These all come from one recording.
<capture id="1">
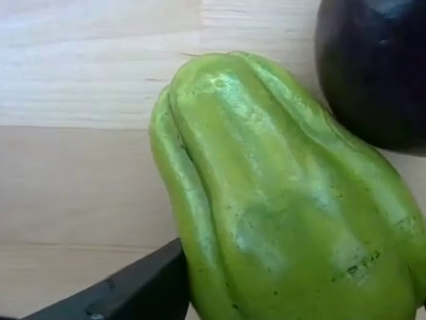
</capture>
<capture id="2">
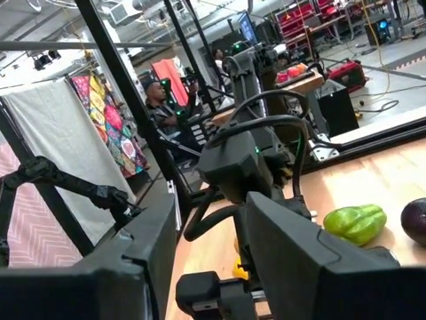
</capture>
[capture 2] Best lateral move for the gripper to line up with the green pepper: right.
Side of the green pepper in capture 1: right.
